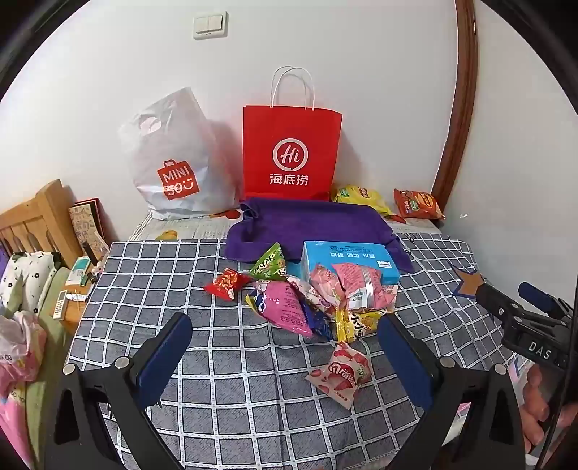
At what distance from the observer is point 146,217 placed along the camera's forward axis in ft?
1.74

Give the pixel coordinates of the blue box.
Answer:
[346, 260]

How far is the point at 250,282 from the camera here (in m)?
0.37

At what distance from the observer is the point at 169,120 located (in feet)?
1.13

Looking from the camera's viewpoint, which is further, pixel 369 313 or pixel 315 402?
pixel 369 313

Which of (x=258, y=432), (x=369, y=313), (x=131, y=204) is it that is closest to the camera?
(x=258, y=432)

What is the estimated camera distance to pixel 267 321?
0.31 m

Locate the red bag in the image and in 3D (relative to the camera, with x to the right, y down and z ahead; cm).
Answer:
[290, 152], at (1.4, -23.5, 49.1)

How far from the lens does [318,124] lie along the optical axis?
447 mm

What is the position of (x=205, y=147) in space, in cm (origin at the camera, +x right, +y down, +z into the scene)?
(-17.5, -22.7, 42.6)

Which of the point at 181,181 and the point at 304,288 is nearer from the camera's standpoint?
the point at 304,288

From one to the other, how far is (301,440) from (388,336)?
0.19 meters

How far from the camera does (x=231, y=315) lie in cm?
31.4

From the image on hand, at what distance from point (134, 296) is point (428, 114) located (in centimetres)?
91.6

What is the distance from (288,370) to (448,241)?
580 mm

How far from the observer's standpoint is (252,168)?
20.18 inches

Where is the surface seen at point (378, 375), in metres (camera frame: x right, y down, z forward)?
(0.124, 0.166, 0.244)

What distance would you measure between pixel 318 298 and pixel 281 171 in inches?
13.88

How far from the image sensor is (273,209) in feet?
1.84
